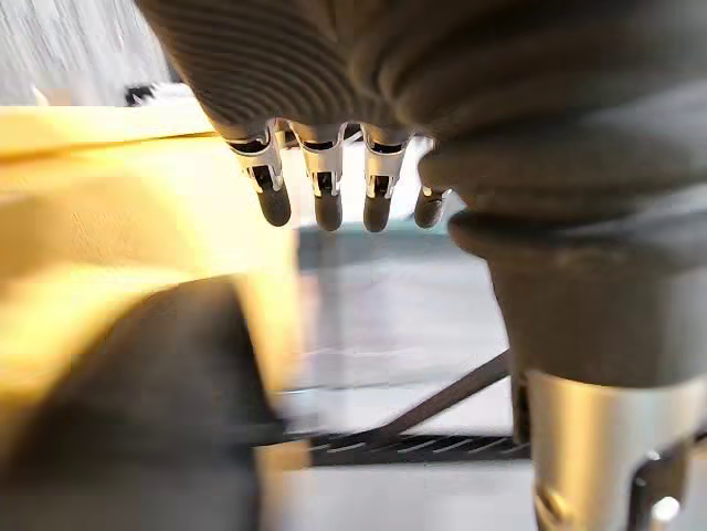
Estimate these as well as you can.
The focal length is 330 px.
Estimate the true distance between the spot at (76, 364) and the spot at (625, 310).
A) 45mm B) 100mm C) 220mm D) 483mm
B)
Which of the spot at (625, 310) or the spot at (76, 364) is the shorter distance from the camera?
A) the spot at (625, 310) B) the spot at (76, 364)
A)
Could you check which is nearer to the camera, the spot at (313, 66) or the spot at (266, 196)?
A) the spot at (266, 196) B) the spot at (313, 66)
B)
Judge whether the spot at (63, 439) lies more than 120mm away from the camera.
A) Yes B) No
B)
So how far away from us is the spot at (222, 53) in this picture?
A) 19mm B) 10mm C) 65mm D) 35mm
C)
